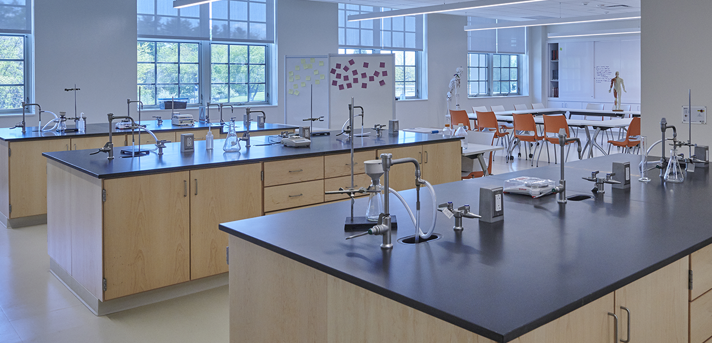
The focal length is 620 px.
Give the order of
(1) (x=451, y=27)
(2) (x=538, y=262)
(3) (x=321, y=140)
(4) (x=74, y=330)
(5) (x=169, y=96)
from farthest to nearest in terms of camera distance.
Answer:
(1) (x=451, y=27), (5) (x=169, y=96), (3) (x=321, y=140), (4) (x=74, y=330), (2) (x=538, y=262)

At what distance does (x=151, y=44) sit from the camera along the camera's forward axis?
10.00 metres

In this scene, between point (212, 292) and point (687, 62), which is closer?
point (212, 292)

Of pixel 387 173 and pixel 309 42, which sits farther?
pixel 309 42

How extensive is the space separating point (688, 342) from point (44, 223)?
6020 millimetres

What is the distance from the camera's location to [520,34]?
15.1m

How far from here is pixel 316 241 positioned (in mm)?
2199

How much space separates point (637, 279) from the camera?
1737mm

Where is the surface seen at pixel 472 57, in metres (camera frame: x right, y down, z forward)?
(2.75, -2.69, 14.39)

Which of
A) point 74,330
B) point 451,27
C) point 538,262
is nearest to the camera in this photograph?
point 538,262

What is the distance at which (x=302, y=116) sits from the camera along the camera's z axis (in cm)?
1101

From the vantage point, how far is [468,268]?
1.83 metres

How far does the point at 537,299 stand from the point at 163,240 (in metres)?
2.98

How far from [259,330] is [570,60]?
14448mm

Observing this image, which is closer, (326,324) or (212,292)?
(326,324)

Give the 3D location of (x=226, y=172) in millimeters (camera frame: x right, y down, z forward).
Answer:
(-821, -5, 4254)

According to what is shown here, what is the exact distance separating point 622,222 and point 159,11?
354 inches

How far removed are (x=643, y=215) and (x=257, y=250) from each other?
1.53 metres

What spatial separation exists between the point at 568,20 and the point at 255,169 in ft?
28.7

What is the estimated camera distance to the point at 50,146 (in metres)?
6.38

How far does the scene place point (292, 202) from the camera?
4.62m

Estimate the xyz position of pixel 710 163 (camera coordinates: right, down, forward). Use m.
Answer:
(2.32, -0.04, 3.81)

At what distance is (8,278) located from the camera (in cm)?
474
